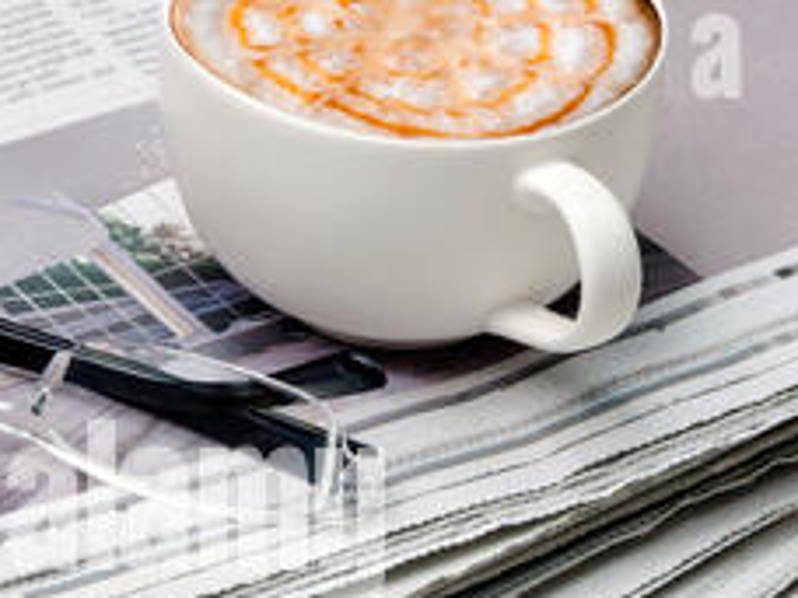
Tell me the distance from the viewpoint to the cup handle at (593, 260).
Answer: I'd estimate 61.9 cm.
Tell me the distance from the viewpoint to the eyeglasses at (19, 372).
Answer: I'd estimate 65.1 cm.
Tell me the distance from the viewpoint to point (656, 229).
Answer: I'd estimate 70.6 cm.
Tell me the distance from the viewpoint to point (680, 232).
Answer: I'd estimate 70.5 cm.
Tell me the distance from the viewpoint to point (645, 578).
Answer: I'd estimate 63.3 cm.
